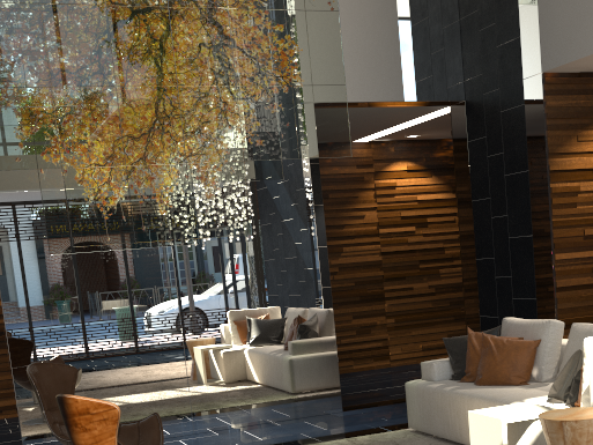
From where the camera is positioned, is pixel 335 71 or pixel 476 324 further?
pixel 476 324

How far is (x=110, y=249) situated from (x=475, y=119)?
3574 millimetres

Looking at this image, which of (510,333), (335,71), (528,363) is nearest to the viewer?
(528,363)

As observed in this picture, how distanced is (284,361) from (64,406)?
4631 mm

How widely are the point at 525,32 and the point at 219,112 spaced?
8.89ft

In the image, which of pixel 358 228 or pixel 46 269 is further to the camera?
pixel 358 228

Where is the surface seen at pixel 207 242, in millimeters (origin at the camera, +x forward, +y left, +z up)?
(8911, 762, -187)

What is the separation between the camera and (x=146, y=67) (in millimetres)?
7920

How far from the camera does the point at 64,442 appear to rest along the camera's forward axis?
614 cm

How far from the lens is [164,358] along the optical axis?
8723 mm

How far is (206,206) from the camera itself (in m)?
7.99

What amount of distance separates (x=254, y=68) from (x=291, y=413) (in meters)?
3.02

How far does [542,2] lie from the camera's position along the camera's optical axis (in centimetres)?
845

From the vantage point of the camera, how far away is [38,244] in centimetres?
848

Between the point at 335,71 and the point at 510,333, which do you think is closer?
the point at 510,333

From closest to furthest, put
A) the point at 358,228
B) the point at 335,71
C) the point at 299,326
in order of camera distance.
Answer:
the point at 335,71
the point at 299,326
the point at 358,228

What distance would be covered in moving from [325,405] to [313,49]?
3.12m

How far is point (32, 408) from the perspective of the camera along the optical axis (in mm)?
8355

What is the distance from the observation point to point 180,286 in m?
8.81

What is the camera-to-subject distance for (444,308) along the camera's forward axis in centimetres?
1282

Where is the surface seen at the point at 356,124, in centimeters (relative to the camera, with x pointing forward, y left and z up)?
(1096, -65, 101)

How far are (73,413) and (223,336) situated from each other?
4.41m

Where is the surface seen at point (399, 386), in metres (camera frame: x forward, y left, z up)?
(10.61, -1.09, -1.75)
